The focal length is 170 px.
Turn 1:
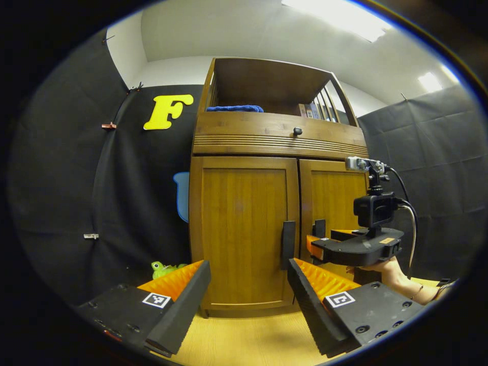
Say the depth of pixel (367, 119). 1063 millimeters.
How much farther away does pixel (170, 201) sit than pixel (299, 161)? 399 millimeters.
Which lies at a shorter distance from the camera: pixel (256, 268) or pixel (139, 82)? Pixel (256, 268).
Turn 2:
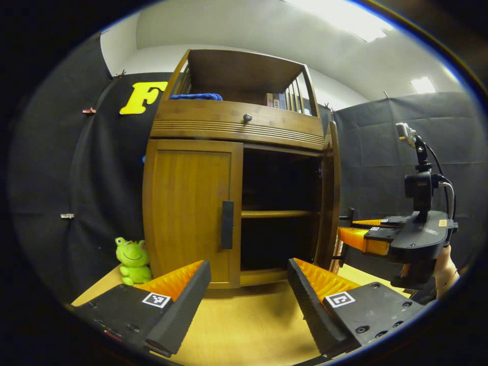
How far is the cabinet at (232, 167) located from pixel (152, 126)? 290 millimeters.
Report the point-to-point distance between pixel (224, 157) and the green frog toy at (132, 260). 541 millimeters.
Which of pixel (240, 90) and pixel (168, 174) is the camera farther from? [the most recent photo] Pixel (240, 90).
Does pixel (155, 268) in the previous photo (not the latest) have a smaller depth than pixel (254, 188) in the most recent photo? Yep.
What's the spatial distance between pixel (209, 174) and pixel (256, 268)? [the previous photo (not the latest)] 305 millimeters.
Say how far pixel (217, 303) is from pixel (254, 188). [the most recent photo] 644 millimeters.
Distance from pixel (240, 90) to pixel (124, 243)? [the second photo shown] 1100 millimeters.
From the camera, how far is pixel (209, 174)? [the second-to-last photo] 406 millimeters.
